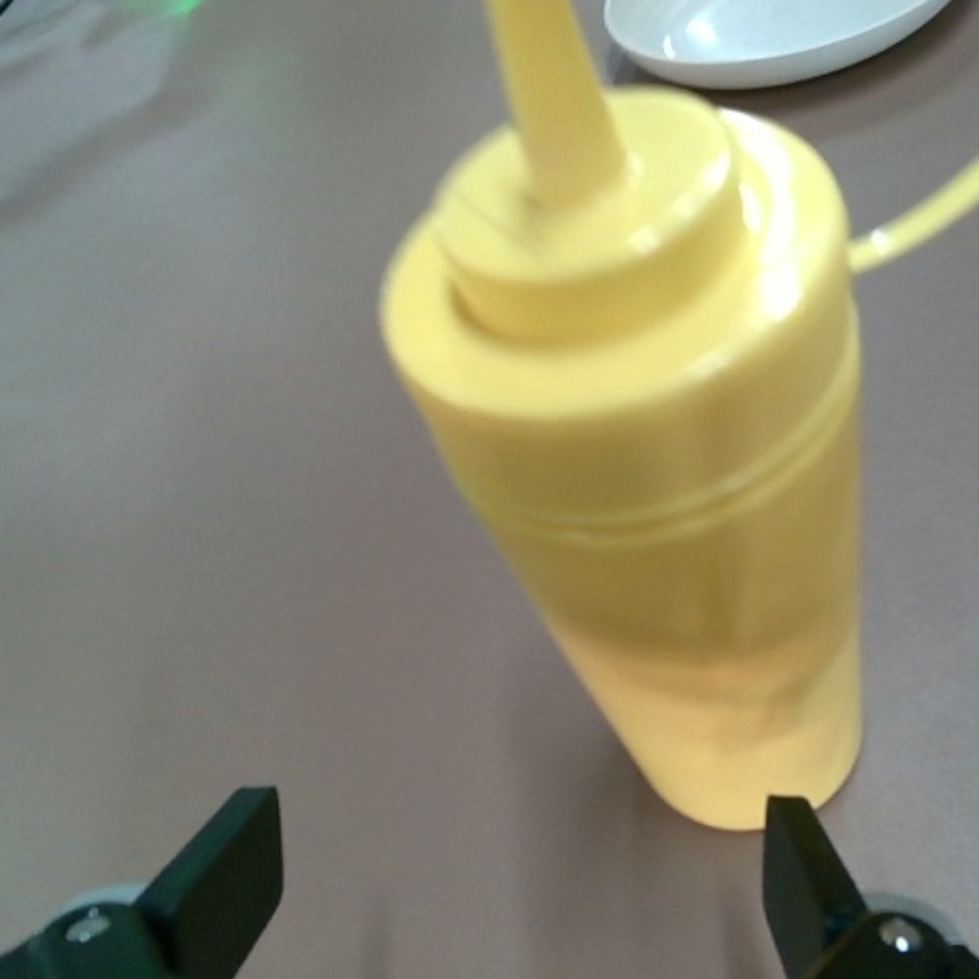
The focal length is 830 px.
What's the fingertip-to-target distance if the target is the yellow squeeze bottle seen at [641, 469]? The yellow squeeze bottle seen at [641, 469] is 3.8 inches away.
